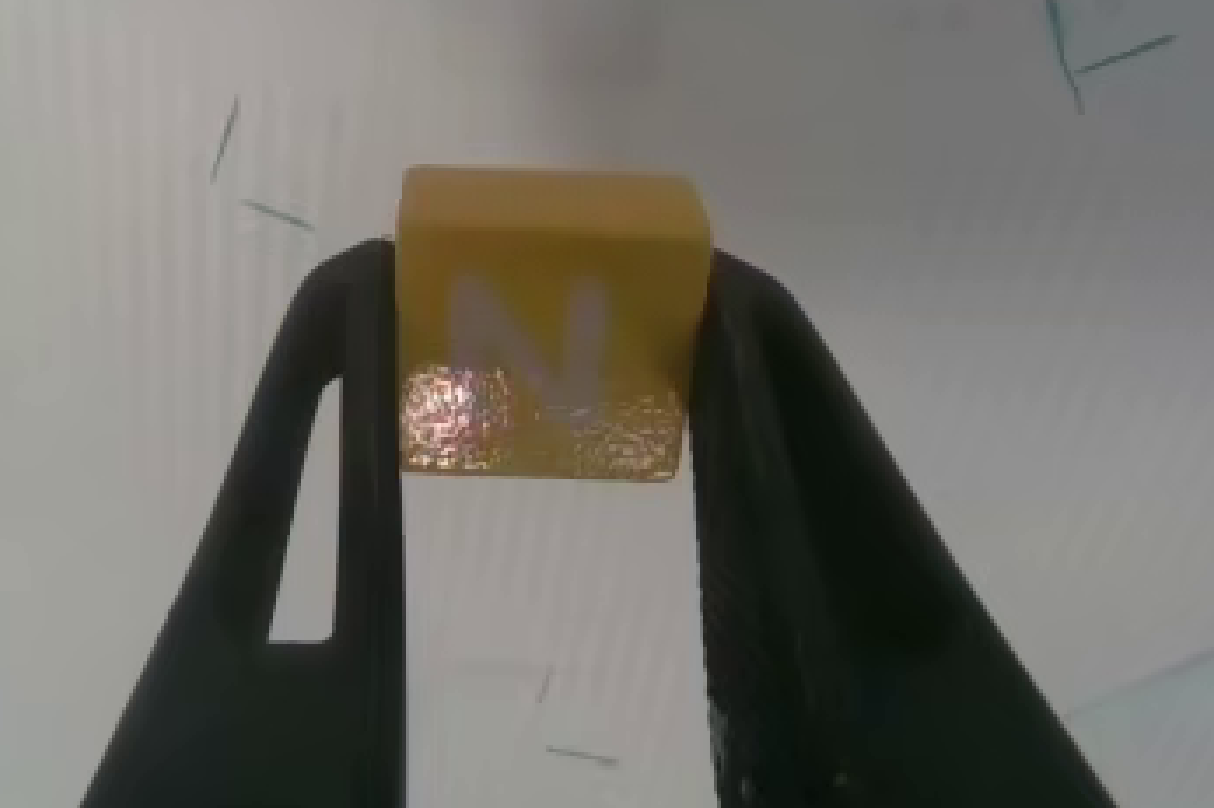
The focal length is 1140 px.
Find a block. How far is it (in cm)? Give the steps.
Location: (554, 260)
Endpoints: (545, 473), (557, 172)
Apparent span = sqrt((557 - 545)**2 + (473 - 172)**2) = 301 px
True span ~ 3.1 cm
Distance from the camera = focal length * true span / apparent span = 1140 * 3.1 / 301 = 11.7 cm
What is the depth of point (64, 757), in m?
0.223
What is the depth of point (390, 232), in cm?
16.6
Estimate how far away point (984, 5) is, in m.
0.146
